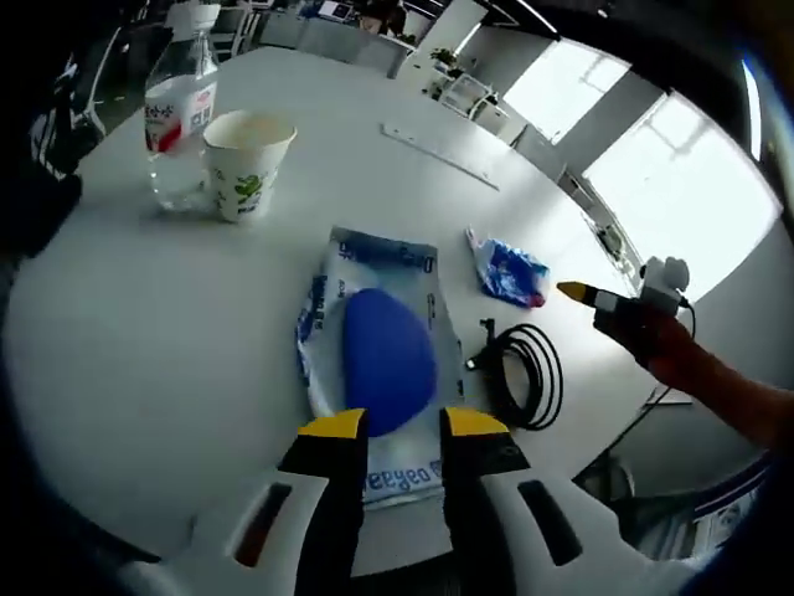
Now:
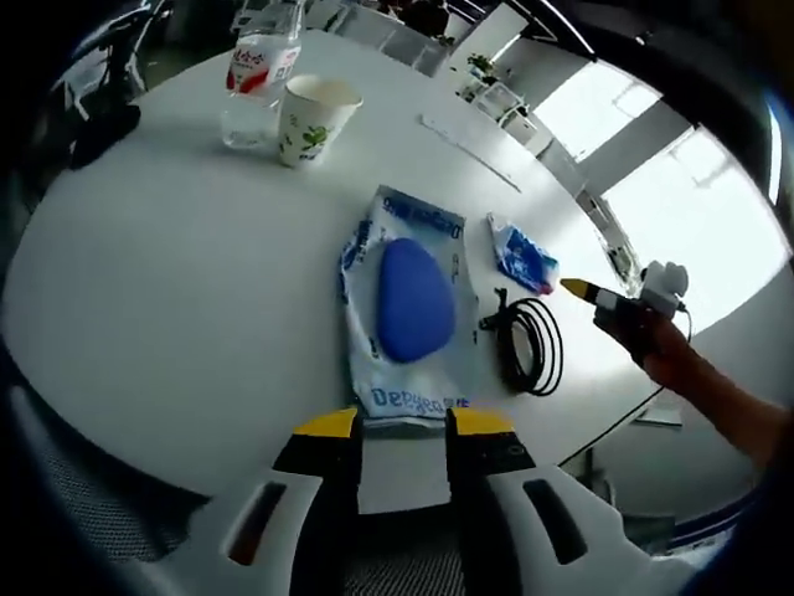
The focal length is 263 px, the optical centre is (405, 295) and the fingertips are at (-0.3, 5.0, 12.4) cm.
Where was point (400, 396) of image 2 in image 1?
[379, 476]
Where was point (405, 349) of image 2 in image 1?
[381, 421]
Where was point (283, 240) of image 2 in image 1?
[232, 318]
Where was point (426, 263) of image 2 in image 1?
[396, 313]
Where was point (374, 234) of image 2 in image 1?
[330, 292]
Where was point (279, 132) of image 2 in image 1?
[211, 186]
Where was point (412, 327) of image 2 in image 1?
[387, 394]
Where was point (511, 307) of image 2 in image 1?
[501, 337]
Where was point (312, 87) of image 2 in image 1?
[230, 133]
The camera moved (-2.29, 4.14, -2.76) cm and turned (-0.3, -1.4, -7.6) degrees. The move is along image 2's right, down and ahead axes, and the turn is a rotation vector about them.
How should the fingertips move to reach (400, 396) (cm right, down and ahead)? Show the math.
Same point in image 1: (379, 476)
Lens distortion: too large to triangulate
Depth by eye: about 15.8 cm
Right of the camera: about -0.3 cm
Down from the camera: about 6.4 cm
Offset = (right, down, depth) - fingertips = (-0.3, 6.4, 15.8) - (-0.3, 5.0, 12.4) = (0.0, 1.4, 3.4) cm
Is that point where the fingertips would close? no
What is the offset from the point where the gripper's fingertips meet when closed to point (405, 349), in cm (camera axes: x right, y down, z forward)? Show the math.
Same point in image 1: (381, 421)
Lens distortion: too large to triangulate
Depth by eye: about 18.7 cm
Right of the camera = (x - centre x) * depth / focal length = (405 - 405) * 18.7 / 263 = 0.0 cm
Down from the camera = (y - centre y) * depth / focal length = (349 - 295) * 18.7 / 263 = 3.8 cm
Offset = (right, down, depth) - fingertips = (0.0, 3.8, 18.7) - (-0.3, 5.0, 12.4) = (0.3, -1.2, 6.3) cm
Is that point where the fingertips would close? no
